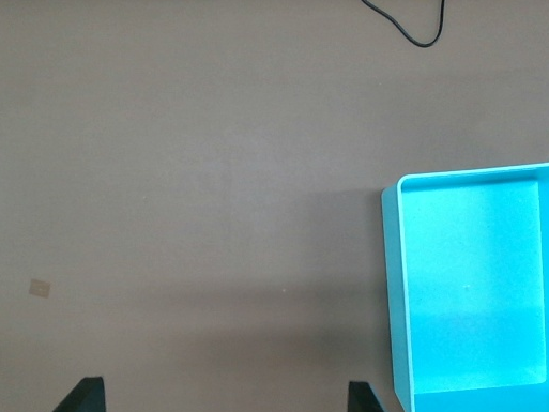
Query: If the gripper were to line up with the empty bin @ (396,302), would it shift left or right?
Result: right
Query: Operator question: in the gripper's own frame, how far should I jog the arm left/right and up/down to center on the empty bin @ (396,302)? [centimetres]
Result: 19.5 centimetres to the right, 6.4 centimetres down
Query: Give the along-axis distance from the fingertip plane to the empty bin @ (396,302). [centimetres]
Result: 36.7 centimetres
